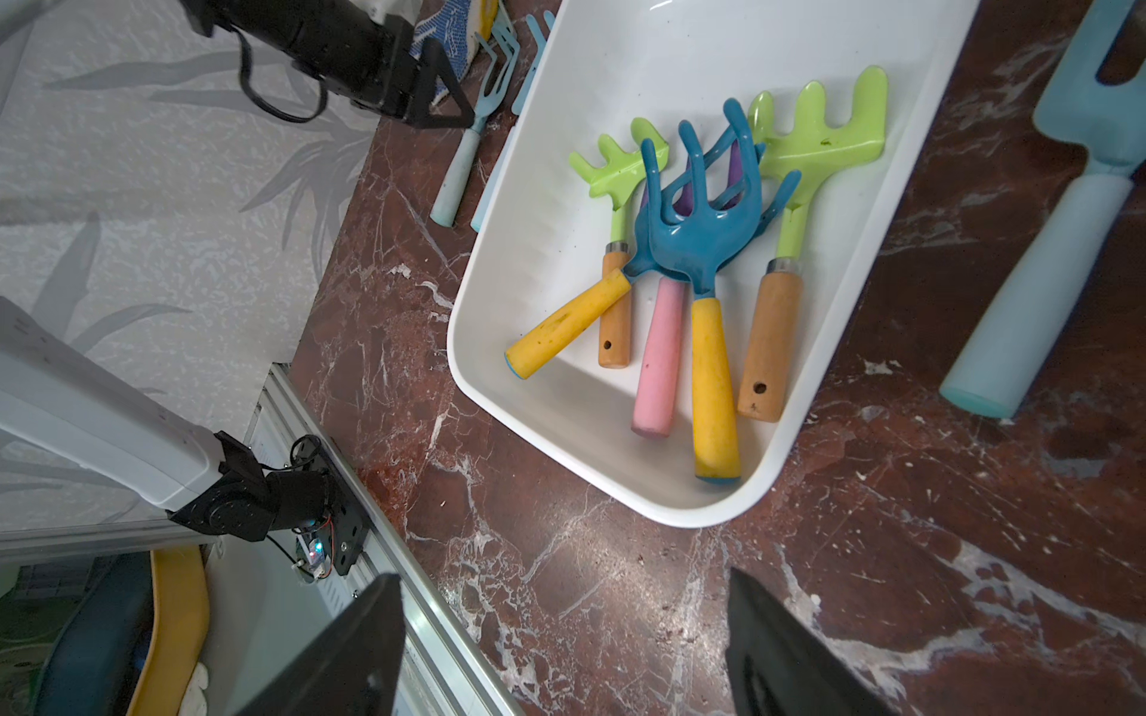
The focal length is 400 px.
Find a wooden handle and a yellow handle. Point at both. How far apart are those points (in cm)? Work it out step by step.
Wooden handle: pixel (782, 287), depth ≈ 22.9 cm
Yellow handle: pixel (575, 317), depth ≈ 28.0 cm
Difference across the image ≈ 11.7 cm
Depth difference = 28.0 - 22.9 = 5.1 cm
Straight-line distance = √(difference across the image² + depth difference²) = √(11.7² + 5.1²) = 12.8 cm
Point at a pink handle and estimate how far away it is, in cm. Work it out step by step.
Pixel: (654, 409)
Edges: (650, 437), (675, 280)
Apparent span = √((675 - 650)² + (437 - 280)²) = 159 px
Actual span ≈ 9.9 cm
Depth = focal length · actual span / apparent span = 400 · 9.9 / 159 = 24.9 cm
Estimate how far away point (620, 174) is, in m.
0.324
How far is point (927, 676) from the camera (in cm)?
18.6
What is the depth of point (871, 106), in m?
0.219
